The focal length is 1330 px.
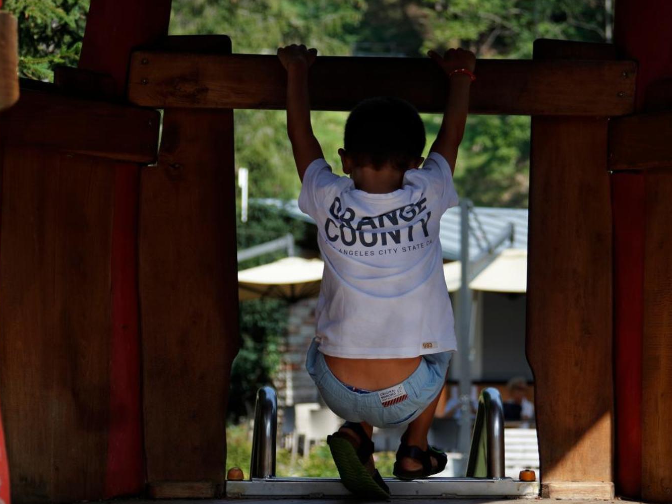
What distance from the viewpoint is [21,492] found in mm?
4658

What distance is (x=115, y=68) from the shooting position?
5141 mm

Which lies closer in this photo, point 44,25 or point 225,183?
point 225,183

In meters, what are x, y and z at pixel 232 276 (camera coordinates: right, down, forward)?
(-0.40, 0.09, 5.16)

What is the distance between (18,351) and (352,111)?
4.73 ft

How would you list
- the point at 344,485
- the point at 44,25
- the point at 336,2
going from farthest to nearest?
the point at 336,2
the point at 44,25
the point at 344,485

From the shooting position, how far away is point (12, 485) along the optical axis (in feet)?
15.2

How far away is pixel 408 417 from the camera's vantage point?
466 cm

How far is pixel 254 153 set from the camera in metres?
22.8

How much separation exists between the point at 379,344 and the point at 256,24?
18.1 m

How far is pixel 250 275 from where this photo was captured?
62.4 feet

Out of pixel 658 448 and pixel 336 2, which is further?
pixel 336 2

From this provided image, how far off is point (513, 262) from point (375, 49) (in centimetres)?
2109

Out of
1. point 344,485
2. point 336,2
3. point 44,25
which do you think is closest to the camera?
point 344,485

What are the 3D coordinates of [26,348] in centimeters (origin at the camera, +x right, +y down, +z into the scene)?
(-108, 34, 469)

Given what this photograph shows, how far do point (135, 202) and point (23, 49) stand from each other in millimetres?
4728

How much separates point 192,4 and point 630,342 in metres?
17.5

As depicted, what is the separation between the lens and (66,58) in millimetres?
9096

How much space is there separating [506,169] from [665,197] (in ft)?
88.3

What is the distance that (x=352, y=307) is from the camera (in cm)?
459

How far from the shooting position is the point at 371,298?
4571 millimetres

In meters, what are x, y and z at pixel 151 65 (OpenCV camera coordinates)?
(-0.70, -0.71, 5.10)

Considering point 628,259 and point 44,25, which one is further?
point 44,25
